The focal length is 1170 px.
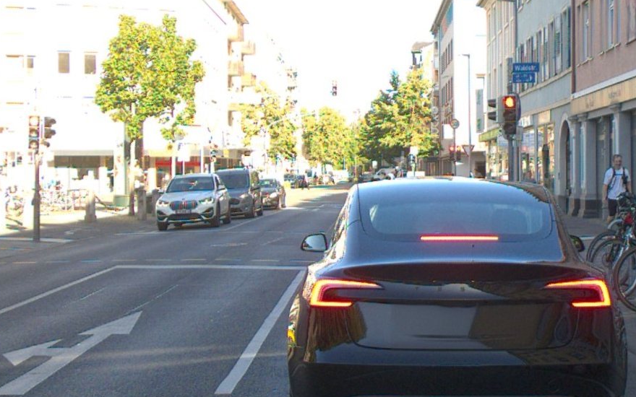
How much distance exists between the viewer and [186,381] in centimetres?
872

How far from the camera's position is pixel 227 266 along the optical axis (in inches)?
749

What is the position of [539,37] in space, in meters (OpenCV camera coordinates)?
(9.12, -6.32, 47.46)

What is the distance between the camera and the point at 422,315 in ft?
18.8

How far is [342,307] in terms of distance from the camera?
5840 millimetres

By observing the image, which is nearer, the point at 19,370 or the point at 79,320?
the point at 19,370

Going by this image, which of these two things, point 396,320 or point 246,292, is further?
point 246,292

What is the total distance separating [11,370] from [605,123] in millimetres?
27527

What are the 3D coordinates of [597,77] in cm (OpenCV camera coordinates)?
(859, -356, 3528)

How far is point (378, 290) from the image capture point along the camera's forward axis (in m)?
5.82

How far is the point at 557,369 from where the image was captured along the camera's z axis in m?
5.65

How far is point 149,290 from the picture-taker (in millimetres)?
15604

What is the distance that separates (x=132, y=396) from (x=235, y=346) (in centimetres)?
232

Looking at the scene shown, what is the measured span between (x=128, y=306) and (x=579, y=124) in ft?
89.8

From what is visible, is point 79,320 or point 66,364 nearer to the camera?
point 66,364

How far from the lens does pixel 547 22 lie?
45.1m

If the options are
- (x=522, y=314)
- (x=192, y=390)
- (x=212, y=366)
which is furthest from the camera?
(x=212, y=366)

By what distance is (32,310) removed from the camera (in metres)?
13.9

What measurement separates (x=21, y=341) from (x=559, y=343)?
6748mm

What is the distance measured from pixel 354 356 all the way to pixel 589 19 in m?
32.3

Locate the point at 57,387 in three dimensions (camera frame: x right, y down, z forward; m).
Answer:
(-1.83, 1.28, 8.48)

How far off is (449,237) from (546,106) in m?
40.3

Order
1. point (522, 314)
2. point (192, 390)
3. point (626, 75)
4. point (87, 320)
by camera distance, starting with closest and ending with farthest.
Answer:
point (522, 314), point (192, 390), point (87, 320), point (626, 75)
